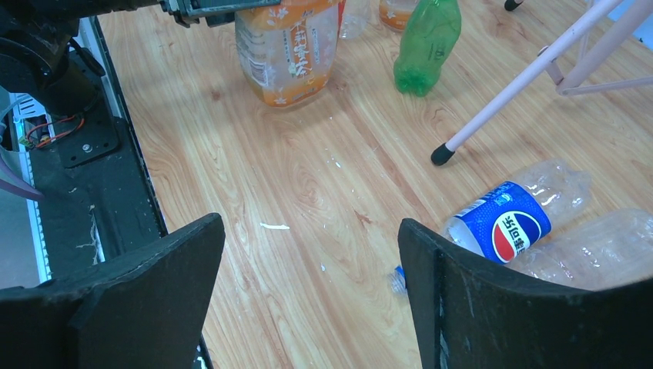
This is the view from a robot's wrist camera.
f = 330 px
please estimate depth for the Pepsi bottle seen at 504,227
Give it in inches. 12.5 inches
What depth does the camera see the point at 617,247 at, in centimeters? 30.4 centimeters
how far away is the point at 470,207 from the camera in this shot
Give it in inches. 13.1 inches
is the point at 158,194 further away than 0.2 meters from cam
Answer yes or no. yes
